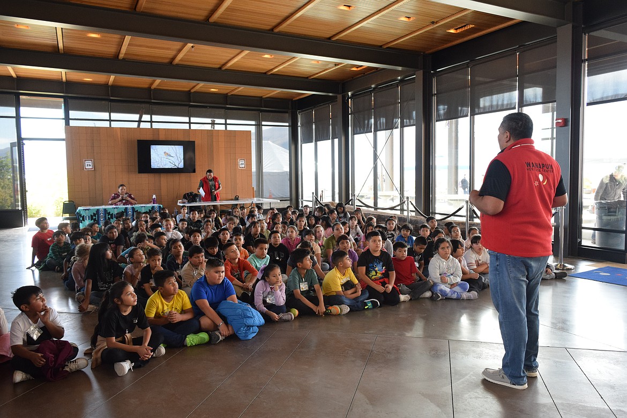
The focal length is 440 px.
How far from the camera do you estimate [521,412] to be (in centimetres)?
274

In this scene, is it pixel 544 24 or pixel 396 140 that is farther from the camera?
pixel 396 140

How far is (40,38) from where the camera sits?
935 cm

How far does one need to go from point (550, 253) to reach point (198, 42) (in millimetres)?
7506

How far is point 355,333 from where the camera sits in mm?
4262

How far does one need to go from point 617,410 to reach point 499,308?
0.90 m

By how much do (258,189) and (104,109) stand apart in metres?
6.02

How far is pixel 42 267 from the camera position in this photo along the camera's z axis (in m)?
7.45

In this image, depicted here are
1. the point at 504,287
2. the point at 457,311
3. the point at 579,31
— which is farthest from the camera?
the point at 579,31

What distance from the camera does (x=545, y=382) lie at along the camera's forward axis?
3.13 metres

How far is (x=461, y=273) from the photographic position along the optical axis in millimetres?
5750

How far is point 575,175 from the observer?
779 cm

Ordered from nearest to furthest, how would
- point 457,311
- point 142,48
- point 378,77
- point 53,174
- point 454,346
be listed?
point 454,346
point 457,311
point 142,48
point 378,77
point 53,174

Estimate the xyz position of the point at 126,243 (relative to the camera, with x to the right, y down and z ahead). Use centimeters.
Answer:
(-328, 60, 779)

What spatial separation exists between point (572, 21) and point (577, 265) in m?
4.12

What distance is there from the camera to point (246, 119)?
55.8 ft

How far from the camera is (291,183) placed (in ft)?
58.9

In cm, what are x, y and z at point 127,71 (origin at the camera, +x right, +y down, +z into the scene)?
(-468, -347, 1118)

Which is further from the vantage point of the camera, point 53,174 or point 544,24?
point 53,174

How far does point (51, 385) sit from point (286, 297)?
240 cm

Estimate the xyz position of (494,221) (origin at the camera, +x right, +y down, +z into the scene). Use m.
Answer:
(1.19, 0.08, 2.91)

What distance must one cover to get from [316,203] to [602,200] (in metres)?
9.00

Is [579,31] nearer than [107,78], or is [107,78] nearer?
[579,31]
